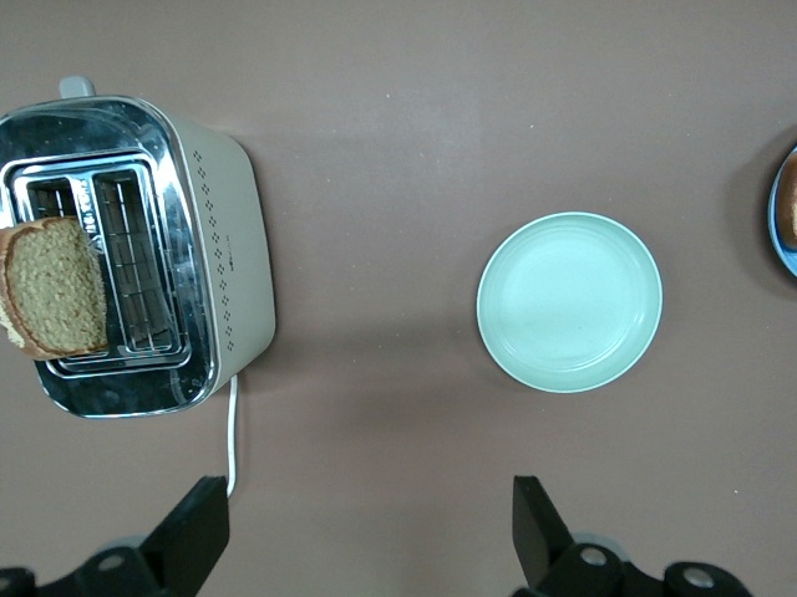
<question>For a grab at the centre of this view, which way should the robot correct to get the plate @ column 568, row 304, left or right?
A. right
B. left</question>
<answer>A</answer>
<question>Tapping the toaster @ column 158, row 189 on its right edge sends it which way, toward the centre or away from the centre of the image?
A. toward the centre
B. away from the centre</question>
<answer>B</answer>
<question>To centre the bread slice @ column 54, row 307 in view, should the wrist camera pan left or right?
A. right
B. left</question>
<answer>B</answer>
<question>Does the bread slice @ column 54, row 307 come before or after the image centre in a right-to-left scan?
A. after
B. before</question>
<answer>A</answer>
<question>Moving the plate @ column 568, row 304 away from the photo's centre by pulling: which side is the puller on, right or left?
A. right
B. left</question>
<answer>A</answer>
